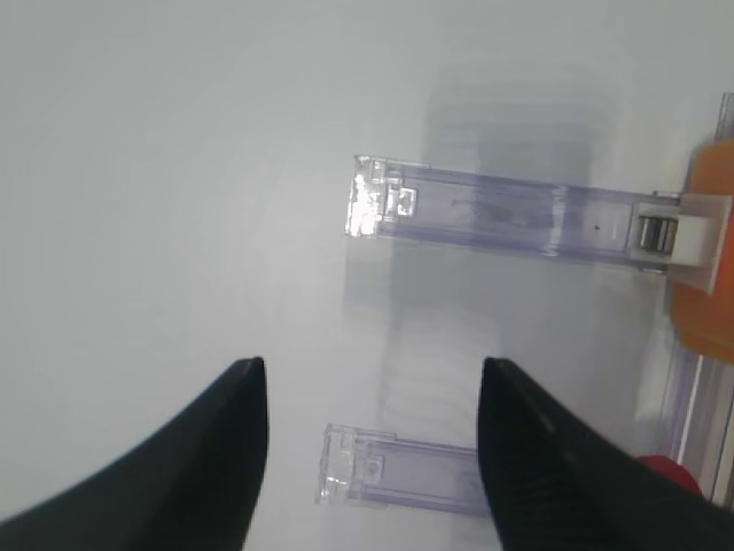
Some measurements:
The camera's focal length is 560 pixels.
Tell me the along-axis distance from the gripper's tips to the cheese at <705, 253>.
Answer: About 105 mm.
Compared with the jaws, is the cheese at <705, 253> on the left or the right?
Answer: Right.
